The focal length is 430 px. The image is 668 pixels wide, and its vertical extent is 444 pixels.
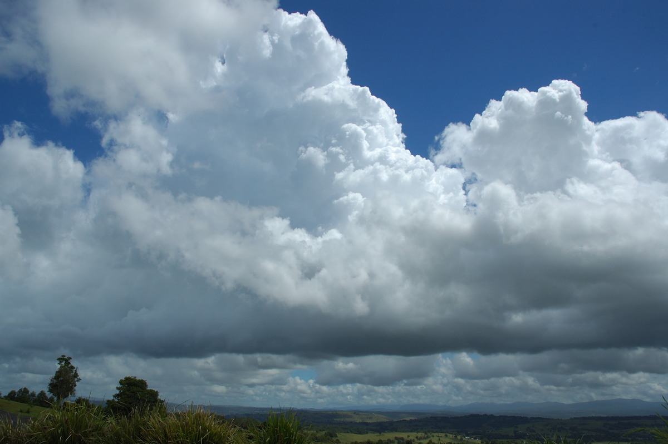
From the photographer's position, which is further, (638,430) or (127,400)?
(127,400)

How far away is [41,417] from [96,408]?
2312mm

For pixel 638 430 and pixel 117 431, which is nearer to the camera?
pixel 638 430

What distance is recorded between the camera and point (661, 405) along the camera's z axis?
47.5 ft

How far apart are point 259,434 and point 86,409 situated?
379 inches

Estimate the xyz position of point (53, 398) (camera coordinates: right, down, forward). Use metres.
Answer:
(-14.17, 8.92, 21.48)

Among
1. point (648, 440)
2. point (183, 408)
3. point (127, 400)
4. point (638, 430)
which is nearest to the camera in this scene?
point (638, 430)

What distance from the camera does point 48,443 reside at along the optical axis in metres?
19.0

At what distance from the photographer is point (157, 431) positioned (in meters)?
17.7

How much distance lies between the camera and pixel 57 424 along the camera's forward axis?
63.7ft

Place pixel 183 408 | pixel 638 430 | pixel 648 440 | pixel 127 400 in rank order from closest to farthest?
pixel 638 430 → pixel 648 440 → pixel 183 408 → pixel 127 400

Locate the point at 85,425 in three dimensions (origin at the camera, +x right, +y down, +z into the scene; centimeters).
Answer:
(-1168, 959, 2002)

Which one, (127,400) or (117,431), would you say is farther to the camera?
(127,400)

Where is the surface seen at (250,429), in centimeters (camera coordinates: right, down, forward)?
(-359, 895, 1838)

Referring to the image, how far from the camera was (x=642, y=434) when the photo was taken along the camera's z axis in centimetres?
1552

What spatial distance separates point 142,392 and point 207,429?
2570 inches

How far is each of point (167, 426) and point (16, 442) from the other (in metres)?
7.68

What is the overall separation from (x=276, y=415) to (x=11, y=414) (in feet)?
232

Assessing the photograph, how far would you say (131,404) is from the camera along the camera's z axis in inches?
2825

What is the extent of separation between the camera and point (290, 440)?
17.1m

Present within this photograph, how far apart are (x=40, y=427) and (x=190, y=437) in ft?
26.4

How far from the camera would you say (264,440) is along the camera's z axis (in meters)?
17.1

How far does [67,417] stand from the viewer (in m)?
19.7
